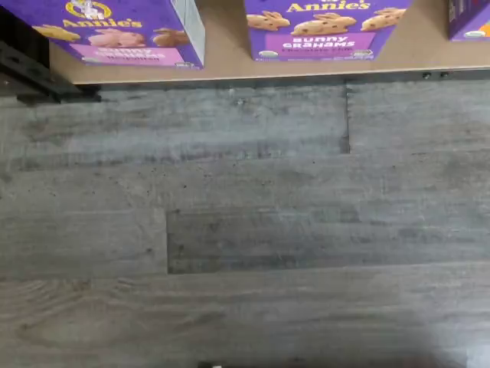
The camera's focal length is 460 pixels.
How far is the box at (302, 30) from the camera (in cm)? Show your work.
Actual span ≈ 13.4 cm
Opposite edges: (249, 30), (392, 30)
Span in pixels = 392 - 249 = 143 px
Distance = focal length × actual span / span in pixels = 460 × 13.4 / 143 = 43.1 cm
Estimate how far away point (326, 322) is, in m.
0.577
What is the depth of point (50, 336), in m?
0.598
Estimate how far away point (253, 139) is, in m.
0.596
